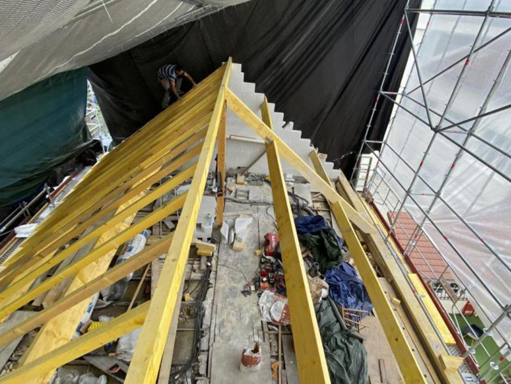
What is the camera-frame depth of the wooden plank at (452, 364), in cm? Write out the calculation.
Edges: (438, 357), (463, 361)
Real span across the view ≈ 37.1 cm
Span in pixels = sqrt((463 - 438)^2 + (361 - 357)^2) = 25 px
Focal length ≈ 270 px
Depth = focal length * real span / span in pixels = 270 * 37.1 / 25 = 400.7 cm
